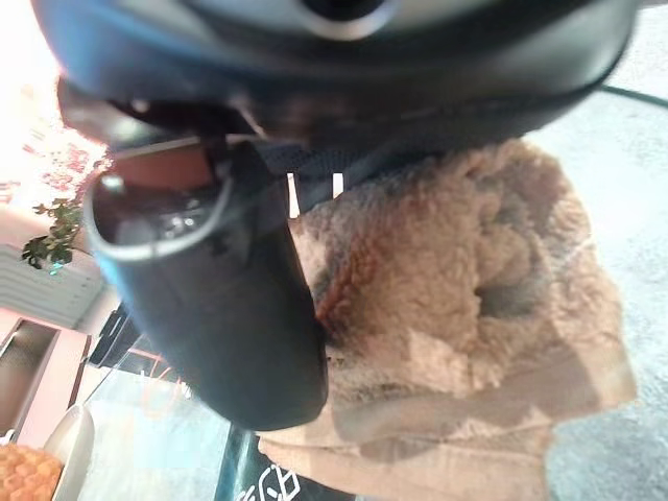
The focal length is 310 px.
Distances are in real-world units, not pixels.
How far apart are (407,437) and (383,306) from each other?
50mm

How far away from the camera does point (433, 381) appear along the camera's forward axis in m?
0.073

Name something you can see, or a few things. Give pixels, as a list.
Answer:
- bunched cloth (470, 304)

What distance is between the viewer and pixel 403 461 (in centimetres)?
9.6

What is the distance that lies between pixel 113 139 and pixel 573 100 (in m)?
0.078

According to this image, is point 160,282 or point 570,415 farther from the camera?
point 570,415

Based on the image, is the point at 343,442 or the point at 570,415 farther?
the point at 343,442

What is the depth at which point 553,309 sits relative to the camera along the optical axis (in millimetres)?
76

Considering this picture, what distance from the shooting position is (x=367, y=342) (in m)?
0.075

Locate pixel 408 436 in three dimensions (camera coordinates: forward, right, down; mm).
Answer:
(94, 23, 52)

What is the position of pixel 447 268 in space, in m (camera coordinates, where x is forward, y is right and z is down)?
(0.067, 0.025, 0.002)

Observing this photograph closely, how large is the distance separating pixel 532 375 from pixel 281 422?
6.3 cm

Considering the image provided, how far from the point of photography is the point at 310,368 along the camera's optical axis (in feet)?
0.238

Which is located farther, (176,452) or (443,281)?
(176,452)

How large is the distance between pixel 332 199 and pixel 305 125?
33mm

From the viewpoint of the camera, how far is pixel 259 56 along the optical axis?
0.042 m

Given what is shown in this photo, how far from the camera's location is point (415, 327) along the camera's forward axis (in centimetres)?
7.0

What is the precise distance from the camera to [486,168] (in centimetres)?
6.7
